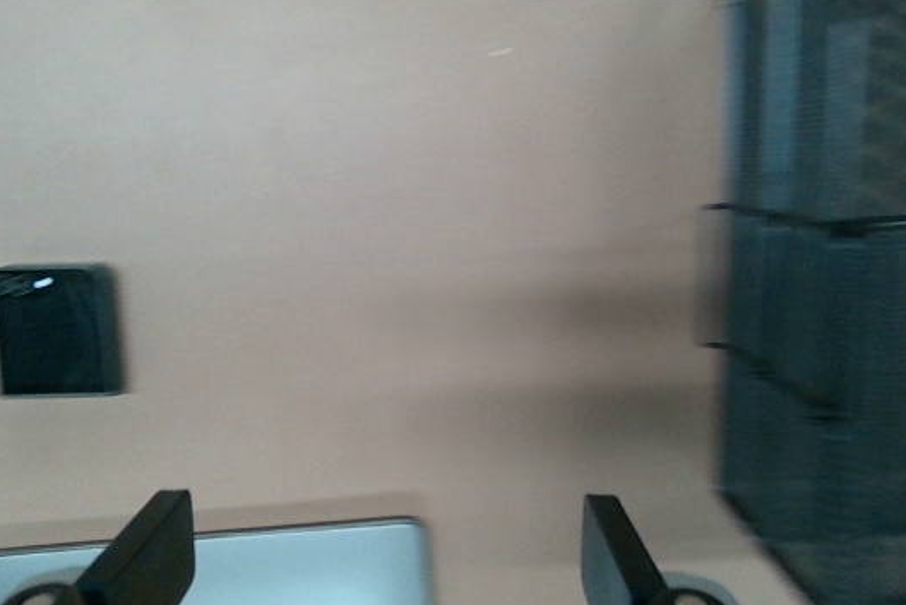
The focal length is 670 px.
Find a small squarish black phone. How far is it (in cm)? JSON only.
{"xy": [53, 331], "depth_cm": 41.0}
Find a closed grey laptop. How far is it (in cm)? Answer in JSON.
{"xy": [230, 595], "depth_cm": 44.0}
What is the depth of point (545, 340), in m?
0.42
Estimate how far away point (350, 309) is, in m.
0.42
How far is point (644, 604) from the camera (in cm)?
11.2
